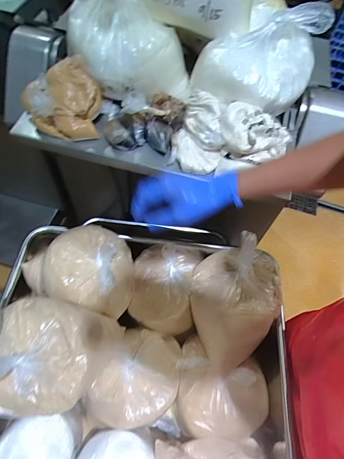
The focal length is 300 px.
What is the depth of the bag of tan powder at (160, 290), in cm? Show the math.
Endpoints: (171, 244), (158, 332)
Real size ≈ 23.6 cm
Size in pixels = sqrt((171 - 158)^2 + (332 - 244)^2) = 89 px
Distance from the camera = focal length * real size / size in pixels = 300 * 23.6 / 89 = 79.6 cm
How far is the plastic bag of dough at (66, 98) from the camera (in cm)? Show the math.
Endpoints: (67, 56), (67, 140)
Real size ≈ 17.3 cm
Size in pixels = 140 - 56 = 84 px
Distance from the camera = focal length * real size / size in pixels = 300 * 17.3 / 84 = 61.8 cm
